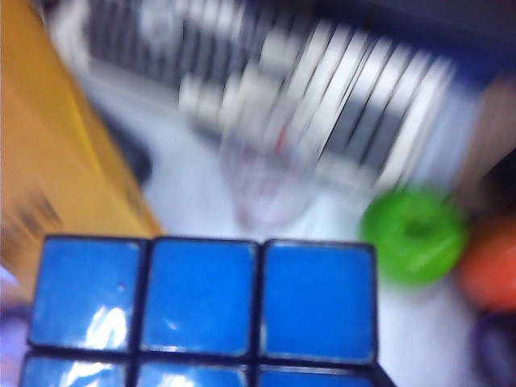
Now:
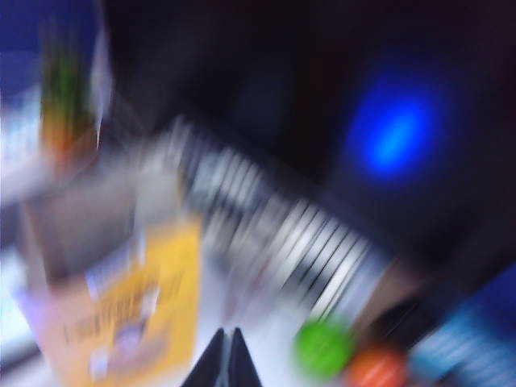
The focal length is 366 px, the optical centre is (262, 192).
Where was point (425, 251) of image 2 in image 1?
out of view
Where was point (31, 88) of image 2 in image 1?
out of view
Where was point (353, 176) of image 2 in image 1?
out of view
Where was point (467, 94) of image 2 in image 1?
out of view
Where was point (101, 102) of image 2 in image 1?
out of view
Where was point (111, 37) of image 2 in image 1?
out of view
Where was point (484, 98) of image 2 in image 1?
out of view
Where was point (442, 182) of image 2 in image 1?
out of view
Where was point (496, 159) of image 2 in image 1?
out of view
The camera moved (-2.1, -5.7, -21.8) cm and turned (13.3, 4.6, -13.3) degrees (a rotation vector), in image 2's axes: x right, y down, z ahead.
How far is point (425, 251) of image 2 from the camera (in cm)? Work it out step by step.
Same point in image 1: out of view, so can't triangulate
Estimated depth ≈ 45.4 cm
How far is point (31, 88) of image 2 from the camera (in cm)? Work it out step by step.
Same point in image 1: out of view, so can't triangulate
Estimated depth ≈ 71.8 cm
